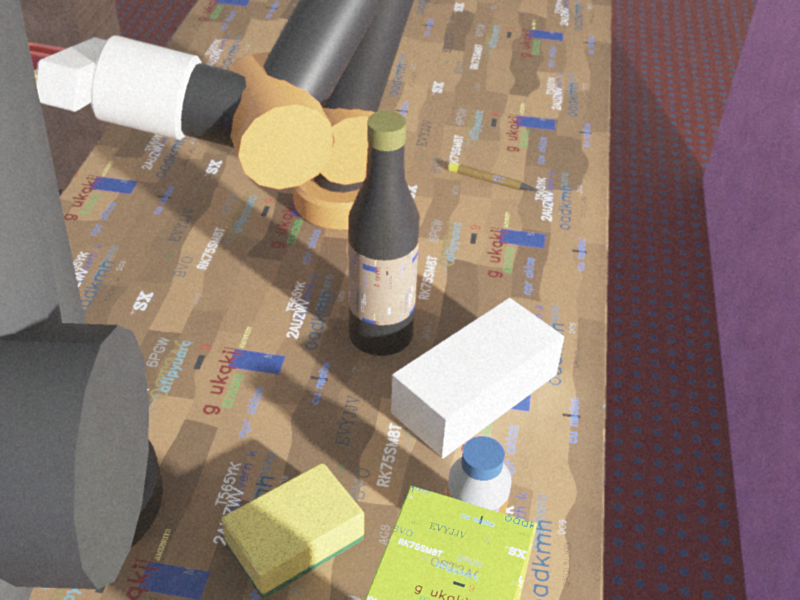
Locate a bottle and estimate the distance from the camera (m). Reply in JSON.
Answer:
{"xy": [383, 244], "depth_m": 0.786}

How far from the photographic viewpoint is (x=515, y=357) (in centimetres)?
81.2

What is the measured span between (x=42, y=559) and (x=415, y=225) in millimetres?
503

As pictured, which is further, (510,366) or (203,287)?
(203,287)

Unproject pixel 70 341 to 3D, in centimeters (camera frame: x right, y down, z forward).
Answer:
(-12.0, 1.5, 35.0)

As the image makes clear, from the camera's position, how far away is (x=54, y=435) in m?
0.326

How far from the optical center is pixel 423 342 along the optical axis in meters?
0.891

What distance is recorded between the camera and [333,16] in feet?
2.542

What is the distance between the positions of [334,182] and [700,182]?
1.579m

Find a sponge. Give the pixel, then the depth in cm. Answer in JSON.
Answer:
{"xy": [293, 529], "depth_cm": 70.1}

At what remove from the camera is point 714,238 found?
2.127m

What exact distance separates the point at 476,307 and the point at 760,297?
947 mm

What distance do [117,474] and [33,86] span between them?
0.259 meters

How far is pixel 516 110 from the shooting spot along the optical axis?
1.185 m

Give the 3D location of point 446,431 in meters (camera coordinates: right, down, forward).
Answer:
(0.037, 0.105, 0.772)

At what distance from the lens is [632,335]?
1.950m

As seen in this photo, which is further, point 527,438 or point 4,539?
point 527,438

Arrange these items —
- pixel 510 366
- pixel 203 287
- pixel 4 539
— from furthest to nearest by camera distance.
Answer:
1. pixel 203 287
2. pixel 510 366
3. pixel 4 539

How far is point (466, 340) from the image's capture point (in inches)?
32.46
